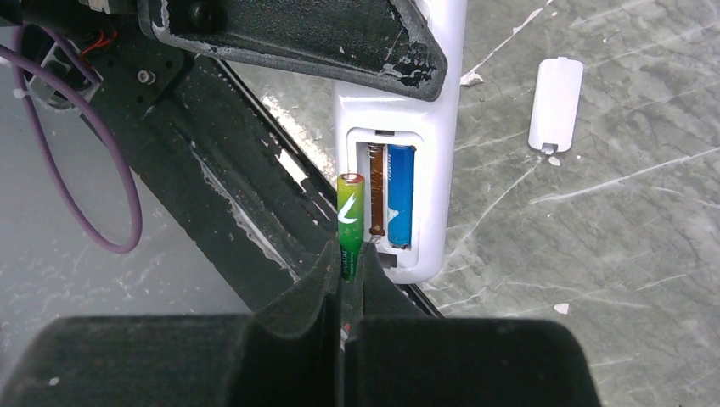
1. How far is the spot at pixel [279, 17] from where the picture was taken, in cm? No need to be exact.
11 cm
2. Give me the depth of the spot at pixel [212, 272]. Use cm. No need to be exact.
32 cm
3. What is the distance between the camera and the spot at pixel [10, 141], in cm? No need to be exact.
34 cm
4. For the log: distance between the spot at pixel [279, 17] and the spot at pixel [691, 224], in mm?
282 mm
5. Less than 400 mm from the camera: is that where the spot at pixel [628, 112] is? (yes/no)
yes
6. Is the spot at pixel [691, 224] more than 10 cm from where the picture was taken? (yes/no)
yes
